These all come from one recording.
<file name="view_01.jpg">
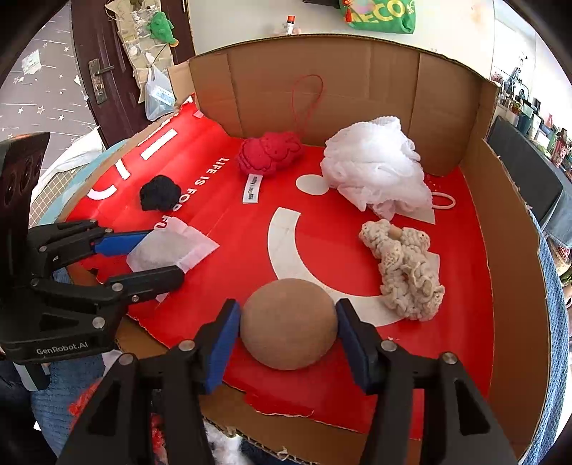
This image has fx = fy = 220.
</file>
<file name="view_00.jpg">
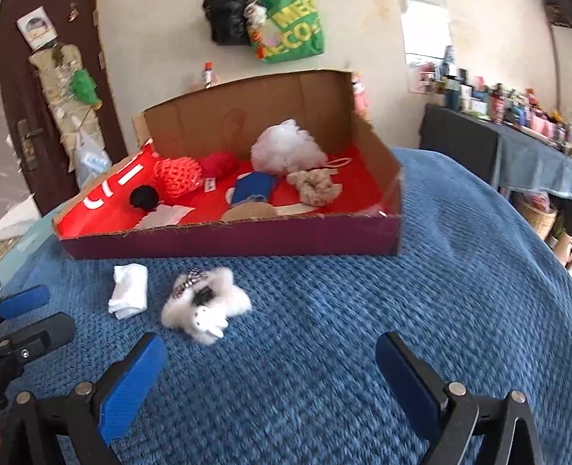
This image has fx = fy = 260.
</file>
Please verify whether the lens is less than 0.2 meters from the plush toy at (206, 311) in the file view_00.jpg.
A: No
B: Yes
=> B
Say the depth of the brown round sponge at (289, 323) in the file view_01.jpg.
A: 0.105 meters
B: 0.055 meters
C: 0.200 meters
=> A
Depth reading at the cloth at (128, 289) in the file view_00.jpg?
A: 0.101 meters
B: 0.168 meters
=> B
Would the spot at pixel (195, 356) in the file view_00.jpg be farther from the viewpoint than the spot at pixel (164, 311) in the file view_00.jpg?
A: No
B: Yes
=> A
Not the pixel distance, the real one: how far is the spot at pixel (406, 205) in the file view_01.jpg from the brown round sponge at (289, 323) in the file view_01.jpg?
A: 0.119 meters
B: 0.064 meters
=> A
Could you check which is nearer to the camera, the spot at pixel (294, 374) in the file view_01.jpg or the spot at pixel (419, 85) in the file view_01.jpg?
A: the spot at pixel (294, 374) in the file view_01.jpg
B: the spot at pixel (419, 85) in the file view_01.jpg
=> A
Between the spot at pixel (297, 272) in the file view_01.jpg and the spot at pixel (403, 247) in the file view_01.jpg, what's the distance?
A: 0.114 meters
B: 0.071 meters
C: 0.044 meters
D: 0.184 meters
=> B
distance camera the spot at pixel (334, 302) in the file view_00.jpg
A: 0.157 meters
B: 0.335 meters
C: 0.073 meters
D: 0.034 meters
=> A
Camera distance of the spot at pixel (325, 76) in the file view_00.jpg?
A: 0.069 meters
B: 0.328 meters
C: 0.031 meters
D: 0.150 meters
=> B
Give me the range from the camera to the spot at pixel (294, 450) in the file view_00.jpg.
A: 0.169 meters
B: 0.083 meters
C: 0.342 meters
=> B
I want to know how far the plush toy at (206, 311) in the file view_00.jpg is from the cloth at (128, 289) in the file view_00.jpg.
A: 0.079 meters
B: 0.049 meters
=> A
